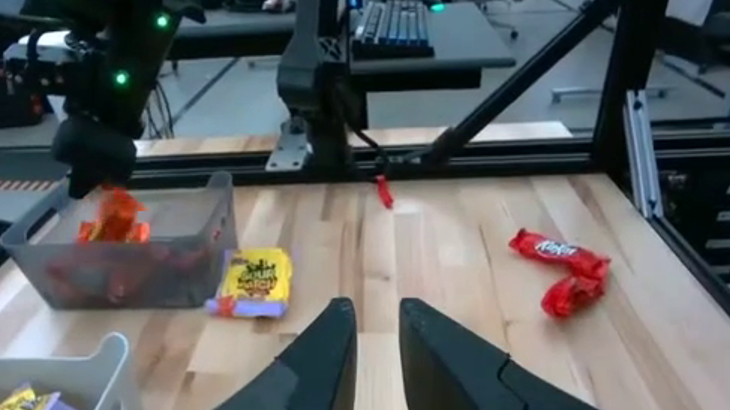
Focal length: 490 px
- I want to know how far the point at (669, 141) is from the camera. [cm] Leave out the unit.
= 67.7
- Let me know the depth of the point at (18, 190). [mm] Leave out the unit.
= 2592
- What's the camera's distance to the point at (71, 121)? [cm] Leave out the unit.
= 36.5
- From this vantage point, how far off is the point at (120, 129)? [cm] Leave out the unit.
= 40.9
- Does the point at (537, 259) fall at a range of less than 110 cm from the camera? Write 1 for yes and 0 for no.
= 1
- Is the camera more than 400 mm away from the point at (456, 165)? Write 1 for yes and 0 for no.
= 1
